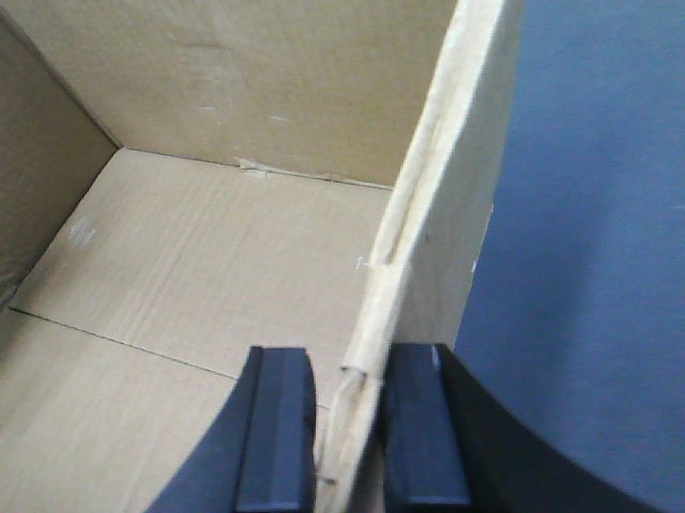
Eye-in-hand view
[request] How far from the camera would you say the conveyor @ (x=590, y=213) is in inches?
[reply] 19.8 inches
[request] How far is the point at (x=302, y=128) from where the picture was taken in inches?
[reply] 12.8 inches
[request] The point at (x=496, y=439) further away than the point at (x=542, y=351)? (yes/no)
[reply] no
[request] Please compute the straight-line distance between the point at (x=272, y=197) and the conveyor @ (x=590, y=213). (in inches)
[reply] 12.3 inches
